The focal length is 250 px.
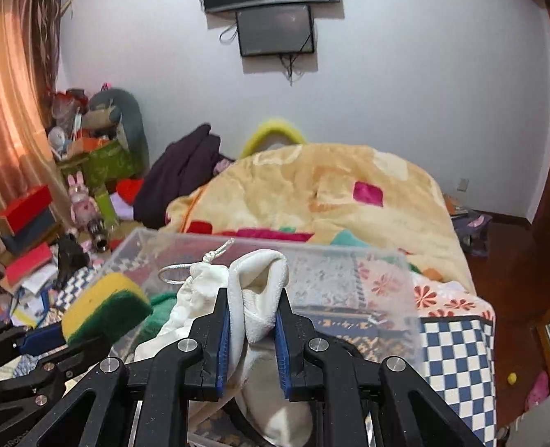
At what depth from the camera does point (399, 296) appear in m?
0.179

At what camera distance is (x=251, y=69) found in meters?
1.247

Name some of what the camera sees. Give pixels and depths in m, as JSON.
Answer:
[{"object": "white drawstring pouch", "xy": [260, 292], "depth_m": 0.110}]

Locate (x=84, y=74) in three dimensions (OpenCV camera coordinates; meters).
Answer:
(-1.401, -1.179, 1.274)

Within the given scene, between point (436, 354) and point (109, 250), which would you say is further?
point (109, 250)

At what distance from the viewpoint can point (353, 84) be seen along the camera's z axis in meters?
1.208

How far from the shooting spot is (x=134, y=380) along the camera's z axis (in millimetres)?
57

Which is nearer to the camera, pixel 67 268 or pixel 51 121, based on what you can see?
pixel 67 268

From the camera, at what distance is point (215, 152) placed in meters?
0.877

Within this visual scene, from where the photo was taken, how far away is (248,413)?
13.9 cm

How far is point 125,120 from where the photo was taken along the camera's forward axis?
52.85 inches

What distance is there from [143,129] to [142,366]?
183.3 cm

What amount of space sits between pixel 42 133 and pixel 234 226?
5.502 ft

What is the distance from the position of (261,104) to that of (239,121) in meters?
0.175

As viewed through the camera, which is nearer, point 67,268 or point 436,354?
point 436,354

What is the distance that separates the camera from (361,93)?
123.2 cm

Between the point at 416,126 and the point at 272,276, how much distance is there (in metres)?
1.551

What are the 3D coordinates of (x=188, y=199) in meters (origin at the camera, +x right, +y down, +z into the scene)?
(-0.249, -0.070, 0.705)
